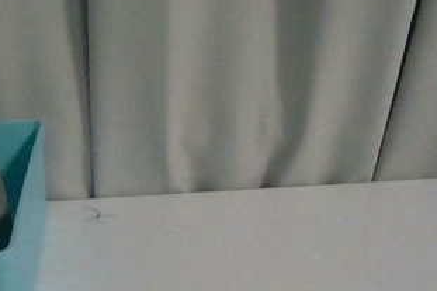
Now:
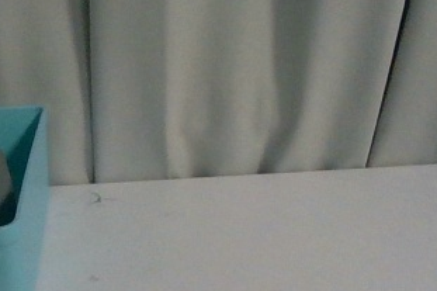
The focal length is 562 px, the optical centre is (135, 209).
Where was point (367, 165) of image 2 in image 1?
[373, 179]
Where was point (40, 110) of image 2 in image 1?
[37, 124]
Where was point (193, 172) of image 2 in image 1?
[194, 186]
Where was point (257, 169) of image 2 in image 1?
[261, 183]
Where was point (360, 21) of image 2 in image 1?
[367, 32]
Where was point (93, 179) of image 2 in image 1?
[92, 194]
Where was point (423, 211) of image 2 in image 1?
[433, 227]
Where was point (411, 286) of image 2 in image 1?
out of view
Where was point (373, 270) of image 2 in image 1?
out of view
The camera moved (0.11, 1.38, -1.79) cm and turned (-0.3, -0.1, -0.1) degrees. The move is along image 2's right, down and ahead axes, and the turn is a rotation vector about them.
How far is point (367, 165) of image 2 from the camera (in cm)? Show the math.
In image 1: (373, 179)
Lens distortion: small
Without the rotation = (373, 179) rotated by (0.3, 0.1, 0.1) degrees = (374, 176)
Parallax in y = 176 - 165 = 11 px
Pixels from centre = 176 - 209 = -33 px
Depth = (focal length * move down - pixels from centre * move ahead) / parallax = (562 * 1.38 - (-33) * (-1.79)) / 11 = (775.56 - 59.07) / 11 = 716.49 / 11 = 65.1 cm
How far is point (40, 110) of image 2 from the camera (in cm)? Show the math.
In image 1: (37, 124)
Lens distortion: small
Without the rotation = (37, 124) rotated by (0.3, 0.1, 0.1) degrees = (38, 121)
Parallax in y = 121 - 110 = 11 px
Pixels from centre = 121 - 209 = -88 px
Depth = (focal length * move down - pixels from centre * move ahead) / parallax = (562 * 1.38 - (-88) * (-1.79)) / 11 = (775.56 - 157.52) / 11 = 618.04 / 11 = 56.2 cm
